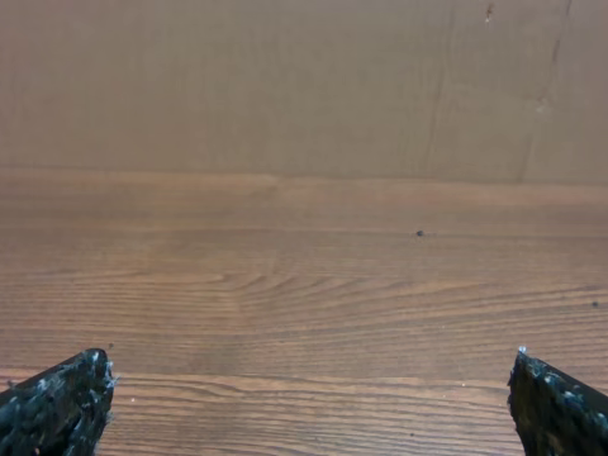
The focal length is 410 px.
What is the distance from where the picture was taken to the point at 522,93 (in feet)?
1.820

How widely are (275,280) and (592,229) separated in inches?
15.50

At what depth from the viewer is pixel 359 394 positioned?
0.939ft

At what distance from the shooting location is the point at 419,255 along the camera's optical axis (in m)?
0.440

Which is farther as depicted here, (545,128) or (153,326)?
(545,128)

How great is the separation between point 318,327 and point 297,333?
0.019 m

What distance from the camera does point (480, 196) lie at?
0.564m

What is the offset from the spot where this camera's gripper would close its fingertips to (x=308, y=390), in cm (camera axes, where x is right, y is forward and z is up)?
(0.1, 19.5, -8.1)

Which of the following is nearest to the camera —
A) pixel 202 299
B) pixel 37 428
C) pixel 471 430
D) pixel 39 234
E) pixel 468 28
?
pixel 37 428

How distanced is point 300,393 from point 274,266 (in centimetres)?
15.5

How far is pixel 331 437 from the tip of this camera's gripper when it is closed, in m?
0.192

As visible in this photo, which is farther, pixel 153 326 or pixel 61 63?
pixel 61 63

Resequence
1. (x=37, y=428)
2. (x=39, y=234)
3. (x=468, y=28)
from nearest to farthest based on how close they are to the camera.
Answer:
(x=37, y=428), (x=39, y=234), (x=468, y=28)

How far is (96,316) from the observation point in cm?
35.6

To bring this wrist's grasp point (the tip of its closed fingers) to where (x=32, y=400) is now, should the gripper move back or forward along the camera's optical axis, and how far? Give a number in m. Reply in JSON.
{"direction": "back", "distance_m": 0.025}

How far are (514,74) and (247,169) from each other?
398mm

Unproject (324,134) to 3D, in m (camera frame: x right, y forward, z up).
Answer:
(0.031, 0.598, 0.135)

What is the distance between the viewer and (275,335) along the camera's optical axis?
33.6 centimetres

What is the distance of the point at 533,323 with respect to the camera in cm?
34.8

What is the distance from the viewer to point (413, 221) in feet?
1.655

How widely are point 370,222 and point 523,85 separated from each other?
0.293 m

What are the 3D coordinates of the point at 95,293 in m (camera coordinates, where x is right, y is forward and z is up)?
(-0.190, 0.382, -0.060)

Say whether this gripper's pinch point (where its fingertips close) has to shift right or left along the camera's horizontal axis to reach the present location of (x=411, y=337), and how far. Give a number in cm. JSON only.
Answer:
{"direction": "right", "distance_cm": 8.5}

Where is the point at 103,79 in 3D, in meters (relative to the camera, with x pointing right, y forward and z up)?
(-0.278, 0.578, 0.206)

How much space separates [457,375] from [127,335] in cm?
26.0

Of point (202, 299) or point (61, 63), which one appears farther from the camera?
point (61, 63)

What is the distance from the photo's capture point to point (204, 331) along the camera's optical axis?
13.42 inches
